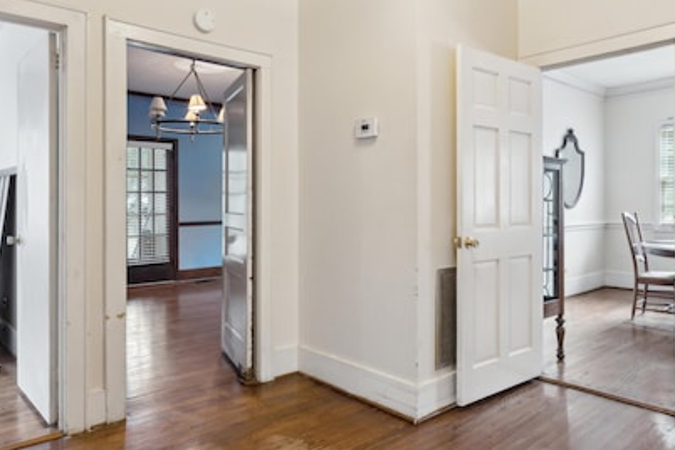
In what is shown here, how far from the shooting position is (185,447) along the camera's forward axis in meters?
2.68

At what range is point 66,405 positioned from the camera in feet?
9.36

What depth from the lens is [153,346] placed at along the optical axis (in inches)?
180

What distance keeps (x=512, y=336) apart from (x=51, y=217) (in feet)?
9.14

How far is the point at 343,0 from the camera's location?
11.1ft

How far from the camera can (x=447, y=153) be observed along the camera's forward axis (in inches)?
122

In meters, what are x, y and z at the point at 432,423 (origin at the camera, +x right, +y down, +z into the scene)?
(0.52, 1.08, 2.89)

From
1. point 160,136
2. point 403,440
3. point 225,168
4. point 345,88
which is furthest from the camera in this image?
point 160,136

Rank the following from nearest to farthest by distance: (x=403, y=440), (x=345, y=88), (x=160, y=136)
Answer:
(x=403, y=440), (x=345, y=88), (x=160, y=136)

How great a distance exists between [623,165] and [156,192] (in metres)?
6.73

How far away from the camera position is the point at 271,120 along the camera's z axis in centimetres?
361

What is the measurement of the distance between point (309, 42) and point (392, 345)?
6.92ft

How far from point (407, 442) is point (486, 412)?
61 centimetres

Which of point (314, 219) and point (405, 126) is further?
point (314, 219)

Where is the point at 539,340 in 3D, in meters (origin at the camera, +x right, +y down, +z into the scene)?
(1.37, 0.77, 3.53)

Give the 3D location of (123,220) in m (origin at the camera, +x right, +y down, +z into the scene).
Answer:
(-1.18, -0.03, 2.99)

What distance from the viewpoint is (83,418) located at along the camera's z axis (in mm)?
2877

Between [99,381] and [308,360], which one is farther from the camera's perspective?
[308,360]

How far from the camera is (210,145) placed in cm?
844

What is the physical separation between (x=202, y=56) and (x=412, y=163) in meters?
1.47

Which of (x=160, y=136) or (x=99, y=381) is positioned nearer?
(x=99, y=381)

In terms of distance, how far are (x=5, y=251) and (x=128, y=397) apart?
74.7 inches

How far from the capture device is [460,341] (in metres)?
3.02
